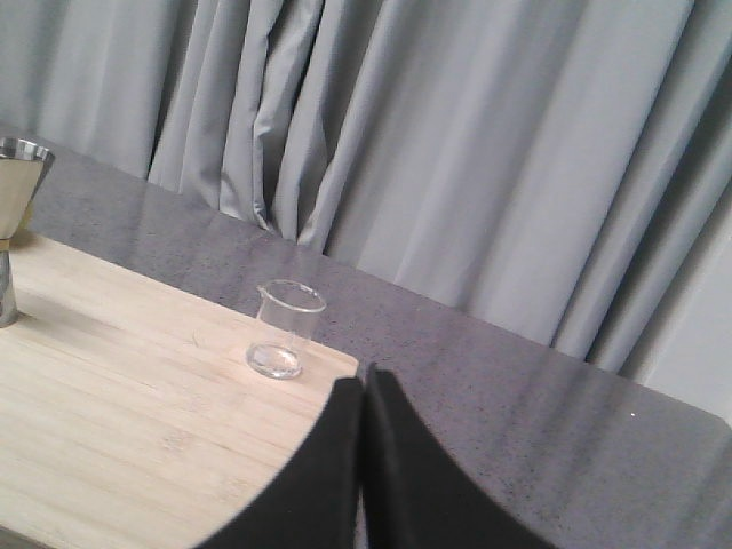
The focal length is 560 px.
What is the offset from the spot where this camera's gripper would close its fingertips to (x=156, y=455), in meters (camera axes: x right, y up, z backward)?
(-0.116, -0.073, -0.188)

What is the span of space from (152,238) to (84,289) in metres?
0.207

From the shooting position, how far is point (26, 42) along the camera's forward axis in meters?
0.836

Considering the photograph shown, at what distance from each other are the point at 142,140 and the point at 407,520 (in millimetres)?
869

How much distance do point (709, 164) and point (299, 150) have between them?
525 millimetres

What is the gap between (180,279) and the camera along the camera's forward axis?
56.8 centimetres

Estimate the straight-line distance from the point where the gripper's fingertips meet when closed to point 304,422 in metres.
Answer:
0.279

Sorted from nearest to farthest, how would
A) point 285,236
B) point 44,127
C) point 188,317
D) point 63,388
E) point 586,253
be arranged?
point 63,388 → point 188,317 → point 586,253 → point 285,236 → point 44,127

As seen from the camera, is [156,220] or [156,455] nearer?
[156,455]

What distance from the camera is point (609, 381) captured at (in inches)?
28.94

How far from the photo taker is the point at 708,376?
2.455 feet

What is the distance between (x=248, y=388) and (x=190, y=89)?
542mm

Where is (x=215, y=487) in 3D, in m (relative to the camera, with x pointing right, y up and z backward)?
(-0.082, -0.119, -0.299)

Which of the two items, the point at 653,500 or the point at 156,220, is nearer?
the point at 653,500

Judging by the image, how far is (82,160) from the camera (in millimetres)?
822

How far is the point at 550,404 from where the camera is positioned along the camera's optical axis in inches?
23.82

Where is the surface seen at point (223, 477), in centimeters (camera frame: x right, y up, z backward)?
(-8.0, -11.7, -30.7)

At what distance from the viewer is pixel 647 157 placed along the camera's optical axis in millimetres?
709

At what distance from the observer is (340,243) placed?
0.832 meters

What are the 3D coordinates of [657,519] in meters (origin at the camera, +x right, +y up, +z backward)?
(0.235, -0.211, -0.462)

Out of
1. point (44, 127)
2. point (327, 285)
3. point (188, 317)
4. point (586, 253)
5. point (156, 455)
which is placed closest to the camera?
point (156, 455)

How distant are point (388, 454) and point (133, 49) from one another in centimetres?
85.8

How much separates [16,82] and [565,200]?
0.823 meters

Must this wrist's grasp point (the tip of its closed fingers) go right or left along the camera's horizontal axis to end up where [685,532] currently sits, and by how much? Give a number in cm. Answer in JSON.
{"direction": "right", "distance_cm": 25.6}

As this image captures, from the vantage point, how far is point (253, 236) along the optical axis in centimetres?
77.9

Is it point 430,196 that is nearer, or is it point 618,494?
point 618,494

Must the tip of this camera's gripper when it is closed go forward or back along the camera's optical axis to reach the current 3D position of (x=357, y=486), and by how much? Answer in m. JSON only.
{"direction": "back", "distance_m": 0.033}
